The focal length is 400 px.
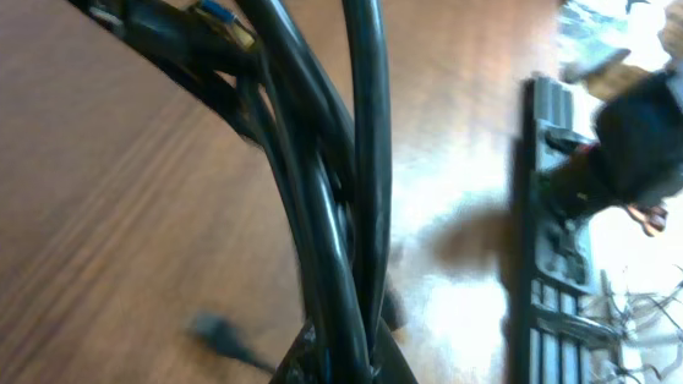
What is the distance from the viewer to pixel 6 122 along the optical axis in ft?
0.942

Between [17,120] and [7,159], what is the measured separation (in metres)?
0.033

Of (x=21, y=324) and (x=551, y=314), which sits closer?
(x=21, y=324)

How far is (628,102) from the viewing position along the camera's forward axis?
0.309 metres

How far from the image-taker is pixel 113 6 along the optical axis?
9.4 centimetres

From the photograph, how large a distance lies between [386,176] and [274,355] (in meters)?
0.242

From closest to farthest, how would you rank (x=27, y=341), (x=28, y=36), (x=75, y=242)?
(x=27, y=341)
(x=75, y=242)
(x=28, y=36)

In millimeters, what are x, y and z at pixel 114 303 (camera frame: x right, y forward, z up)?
(-146, 257, -72)

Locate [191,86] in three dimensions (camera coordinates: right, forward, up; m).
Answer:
(-0.039, 0.104, 0.027)

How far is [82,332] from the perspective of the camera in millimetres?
245

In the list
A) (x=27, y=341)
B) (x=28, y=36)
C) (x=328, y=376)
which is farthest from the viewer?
(x=28, y=36)

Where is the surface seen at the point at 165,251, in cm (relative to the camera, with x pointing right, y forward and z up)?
(-12.4, 28.3, -4.2)

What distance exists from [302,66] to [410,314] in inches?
11.32

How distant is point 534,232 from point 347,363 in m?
0.358

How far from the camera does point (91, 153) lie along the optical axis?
0.974 ft

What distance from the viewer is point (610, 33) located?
5.363 feet

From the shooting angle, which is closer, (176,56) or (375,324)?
(375,324)

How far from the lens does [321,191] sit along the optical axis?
2.72 inches

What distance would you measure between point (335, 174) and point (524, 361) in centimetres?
32.3

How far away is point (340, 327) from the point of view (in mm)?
68

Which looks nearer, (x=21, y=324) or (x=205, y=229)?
(x=21, y=324)

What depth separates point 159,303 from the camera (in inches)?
10.49

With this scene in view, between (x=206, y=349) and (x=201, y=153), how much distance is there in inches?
5.95
